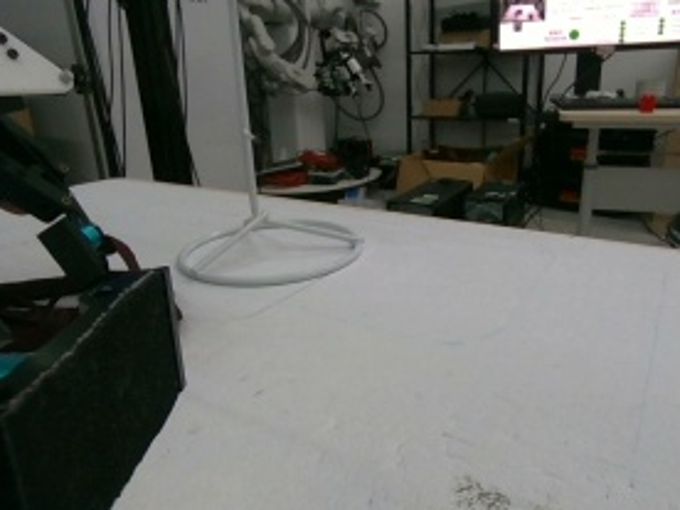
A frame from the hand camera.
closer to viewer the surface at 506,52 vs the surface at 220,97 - The surface at 506,52
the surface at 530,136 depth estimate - 2.72 m
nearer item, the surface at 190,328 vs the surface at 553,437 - The surface at 553,437
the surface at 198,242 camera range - 0.44 m
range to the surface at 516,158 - 2.62 m
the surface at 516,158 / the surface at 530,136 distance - 0.20 m
